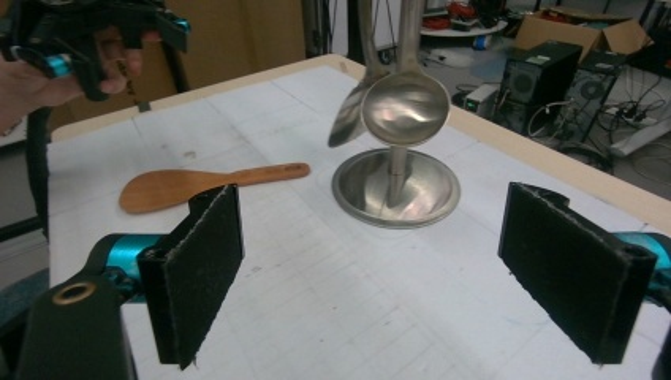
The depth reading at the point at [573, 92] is 5 feet.
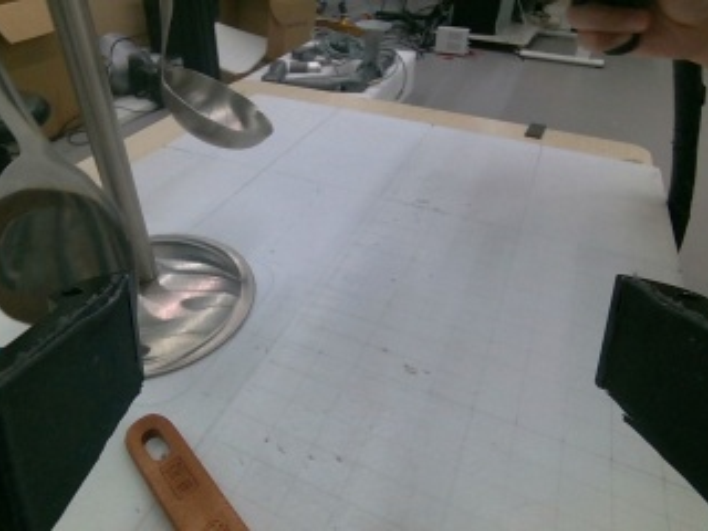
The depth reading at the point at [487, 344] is 1 foot.
